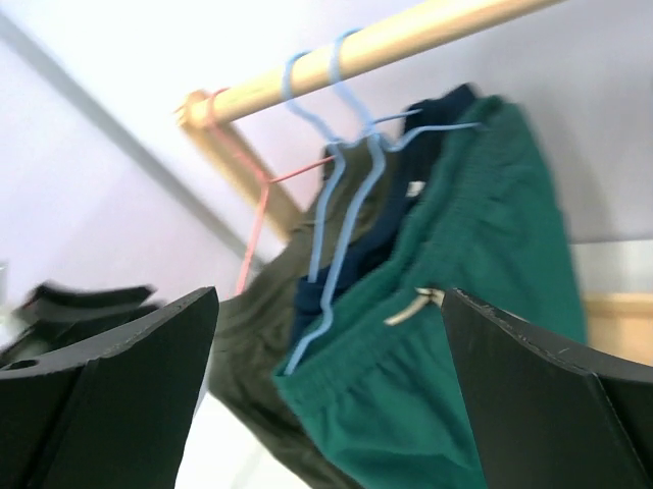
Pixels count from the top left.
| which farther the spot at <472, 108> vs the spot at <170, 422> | The spot at <472, 108>. |
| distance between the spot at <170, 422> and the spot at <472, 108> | 15.8 inches. |
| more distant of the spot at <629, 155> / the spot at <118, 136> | The spot at <118, 136>. |
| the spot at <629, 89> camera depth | 18.8 inches. |
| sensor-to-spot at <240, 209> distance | 40.6 inches. |
